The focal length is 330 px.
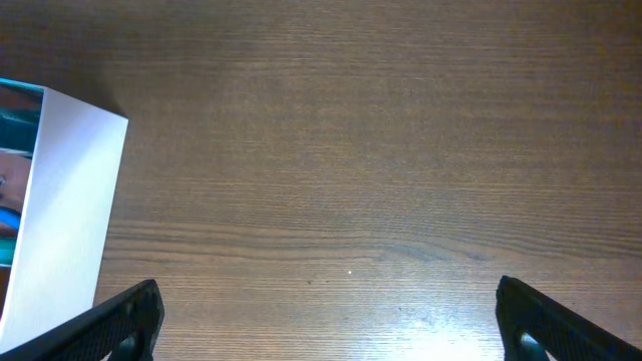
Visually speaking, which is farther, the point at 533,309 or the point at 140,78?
the point at 140,78

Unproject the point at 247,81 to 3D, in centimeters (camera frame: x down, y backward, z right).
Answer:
(-9.1, -30.3, -6.6)

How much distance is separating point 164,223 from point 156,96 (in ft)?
0.39

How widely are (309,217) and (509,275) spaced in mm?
193

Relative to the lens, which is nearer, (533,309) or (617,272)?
(533,309)

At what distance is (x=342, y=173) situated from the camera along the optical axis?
30.1 cm

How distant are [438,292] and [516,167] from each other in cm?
13.7

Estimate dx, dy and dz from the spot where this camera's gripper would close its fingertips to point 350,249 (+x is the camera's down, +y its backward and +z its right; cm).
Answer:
(2.9, -20.4, 3.0)

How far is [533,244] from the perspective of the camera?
0.992 ft

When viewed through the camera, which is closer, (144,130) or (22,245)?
(22,245)

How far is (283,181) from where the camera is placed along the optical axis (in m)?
0.30

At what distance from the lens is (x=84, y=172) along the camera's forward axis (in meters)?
0.25

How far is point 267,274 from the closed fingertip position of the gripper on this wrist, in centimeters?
21.3

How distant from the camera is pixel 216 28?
0.30 metres

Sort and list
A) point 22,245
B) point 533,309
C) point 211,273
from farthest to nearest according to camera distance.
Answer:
point 211,273
point 22,245
point 533,309

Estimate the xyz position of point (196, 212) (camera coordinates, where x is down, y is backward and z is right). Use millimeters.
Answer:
(30, -297, -112)

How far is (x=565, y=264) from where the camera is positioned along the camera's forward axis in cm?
30.2

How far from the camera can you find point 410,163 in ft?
0.99

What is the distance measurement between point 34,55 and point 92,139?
128mm

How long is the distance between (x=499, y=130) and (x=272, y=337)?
0.934 feet

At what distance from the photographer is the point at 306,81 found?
0.30m

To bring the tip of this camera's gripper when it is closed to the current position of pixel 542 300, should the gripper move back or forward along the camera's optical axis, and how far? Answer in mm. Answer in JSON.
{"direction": "back", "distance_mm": 18}

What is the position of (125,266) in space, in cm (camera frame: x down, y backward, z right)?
(7.9, -29.4, -17.5)

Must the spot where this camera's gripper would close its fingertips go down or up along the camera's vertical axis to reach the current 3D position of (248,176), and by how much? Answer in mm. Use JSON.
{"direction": "up", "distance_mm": 37}

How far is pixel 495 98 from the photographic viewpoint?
1.006 feet

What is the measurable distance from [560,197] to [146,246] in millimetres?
387

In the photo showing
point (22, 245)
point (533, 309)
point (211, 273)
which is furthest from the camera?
point (211, 273)
